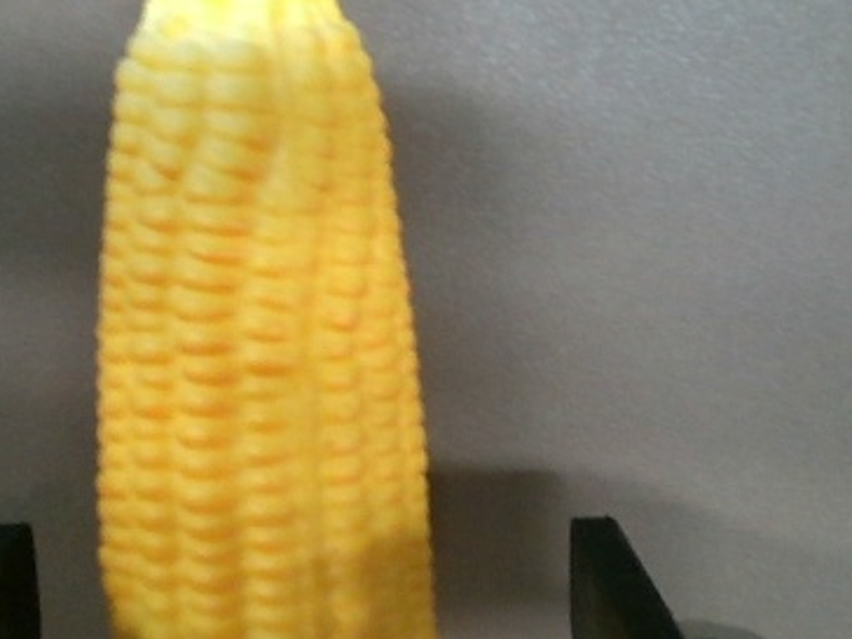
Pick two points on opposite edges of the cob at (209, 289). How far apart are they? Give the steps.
True size: about 4.3 cm
Edge pixels: (99, 296), (407, 279)
Apparent size = sqrt((407 - 99)^2 + (296 - 279)^2) = 308 px
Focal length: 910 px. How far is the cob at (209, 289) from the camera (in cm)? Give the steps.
Distance = focal length * true size / apparent size = 910 * 4.3 / 308 = 12.7 cm
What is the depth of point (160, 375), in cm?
11.9
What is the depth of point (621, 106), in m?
0.15
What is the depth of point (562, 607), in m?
0.16
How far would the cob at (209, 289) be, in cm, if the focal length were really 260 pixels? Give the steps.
Distance = focal length * true size / apparent size = 260 * 4.3 / 308 = 3.6 cm
